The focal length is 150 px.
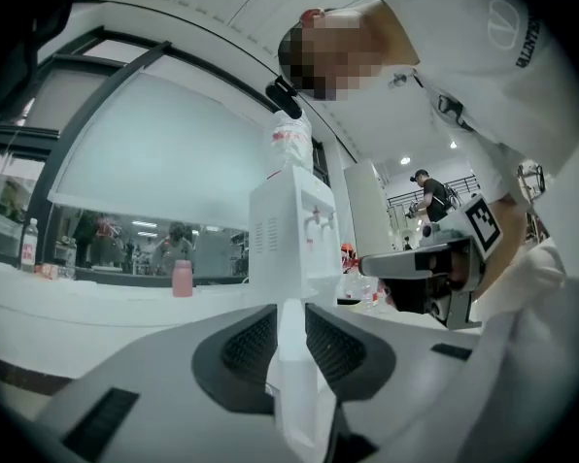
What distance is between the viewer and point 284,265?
451mm

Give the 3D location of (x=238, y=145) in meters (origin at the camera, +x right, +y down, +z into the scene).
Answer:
(-0.462, -0.791, 1.189)

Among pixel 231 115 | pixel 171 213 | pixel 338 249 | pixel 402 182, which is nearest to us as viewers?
pixel 338 249

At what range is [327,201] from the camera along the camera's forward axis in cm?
61.3

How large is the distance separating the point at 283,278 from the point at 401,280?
34.2 cm

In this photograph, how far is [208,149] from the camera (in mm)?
971

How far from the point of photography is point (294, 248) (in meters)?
0.431

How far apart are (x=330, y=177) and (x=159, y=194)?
2130mm

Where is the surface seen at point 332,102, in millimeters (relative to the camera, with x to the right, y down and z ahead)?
(686, -2059, 1848)

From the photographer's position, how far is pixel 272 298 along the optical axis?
1.524ft

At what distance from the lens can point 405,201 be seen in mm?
6037

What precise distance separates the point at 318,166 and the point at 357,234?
1.122m

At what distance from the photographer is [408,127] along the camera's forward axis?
2.059 meters

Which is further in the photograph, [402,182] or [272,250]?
[402,182]

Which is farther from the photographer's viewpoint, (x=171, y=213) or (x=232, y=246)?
(x=232, y=246)

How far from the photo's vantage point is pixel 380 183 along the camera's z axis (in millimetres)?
1793

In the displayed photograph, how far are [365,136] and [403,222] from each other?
1865mm
